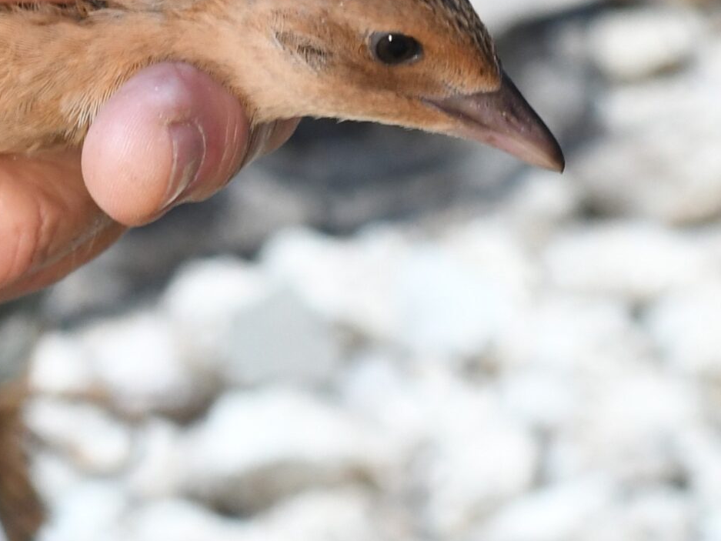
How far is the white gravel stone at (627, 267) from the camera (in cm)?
424.2
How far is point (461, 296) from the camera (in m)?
4.20
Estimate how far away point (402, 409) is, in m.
3.99
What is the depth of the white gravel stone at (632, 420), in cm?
388.5
